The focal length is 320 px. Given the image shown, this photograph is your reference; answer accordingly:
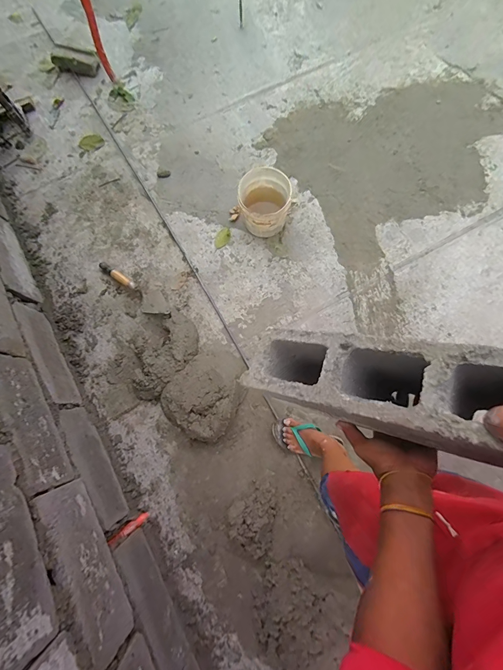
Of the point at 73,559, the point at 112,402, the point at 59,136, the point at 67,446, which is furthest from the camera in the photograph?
the point at 59,136

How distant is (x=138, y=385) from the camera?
1201mm

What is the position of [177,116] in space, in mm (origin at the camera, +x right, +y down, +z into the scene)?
(-368, -1085, 1596)

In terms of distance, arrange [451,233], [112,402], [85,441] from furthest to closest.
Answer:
1. [451,233]
2. [112,402]
3. [85,441]

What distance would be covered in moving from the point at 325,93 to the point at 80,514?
6.691ft

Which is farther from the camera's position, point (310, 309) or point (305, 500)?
point (310, 309)

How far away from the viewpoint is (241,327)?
1.296 meters

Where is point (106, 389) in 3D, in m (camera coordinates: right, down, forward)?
(-0.565, 0.211, 1.250)

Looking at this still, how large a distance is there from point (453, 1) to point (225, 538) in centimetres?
296.3

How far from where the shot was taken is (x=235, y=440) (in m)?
1.192

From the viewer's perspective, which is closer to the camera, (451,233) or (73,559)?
(73,559)

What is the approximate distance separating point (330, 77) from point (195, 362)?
1623mm

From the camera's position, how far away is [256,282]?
1.336 meters

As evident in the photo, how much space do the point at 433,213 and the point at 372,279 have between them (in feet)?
1.401

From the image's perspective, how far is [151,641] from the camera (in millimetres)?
895

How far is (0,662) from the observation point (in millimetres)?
517

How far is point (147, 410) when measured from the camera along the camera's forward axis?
4.022 ft

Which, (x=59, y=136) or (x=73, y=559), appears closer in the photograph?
(x=73, y=559)

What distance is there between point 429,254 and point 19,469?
157.3 cm

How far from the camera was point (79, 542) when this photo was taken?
80.8cm

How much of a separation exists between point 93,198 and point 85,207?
5.9 centimetres

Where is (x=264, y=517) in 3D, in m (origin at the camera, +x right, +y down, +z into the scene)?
(0.046, 0.629, 1.111)

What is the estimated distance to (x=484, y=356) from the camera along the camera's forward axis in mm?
307
